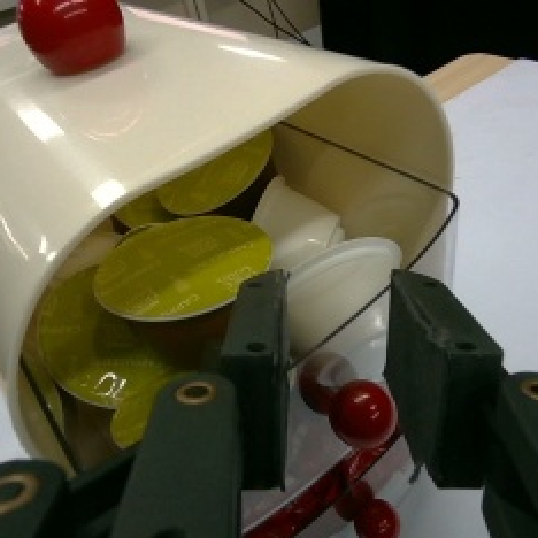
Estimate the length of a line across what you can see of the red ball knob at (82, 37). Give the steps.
Real size ≈ 2.4 cm
Opposite edges: (24, 37), (123, 37)
Size in the image = 123 - 24 = 99 px
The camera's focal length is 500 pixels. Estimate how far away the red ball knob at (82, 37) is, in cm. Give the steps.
Depth = focal length * real size / size in the image = 500 * 2.4 / 99 = 12.1 cm
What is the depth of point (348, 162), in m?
0.171
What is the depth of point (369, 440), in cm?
10.5
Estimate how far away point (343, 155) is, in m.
0.171
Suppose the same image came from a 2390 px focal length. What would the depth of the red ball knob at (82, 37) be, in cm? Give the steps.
Depth = focal length * real size / size in the image = 2390 * 2.4 / 99 = 57.9 cm
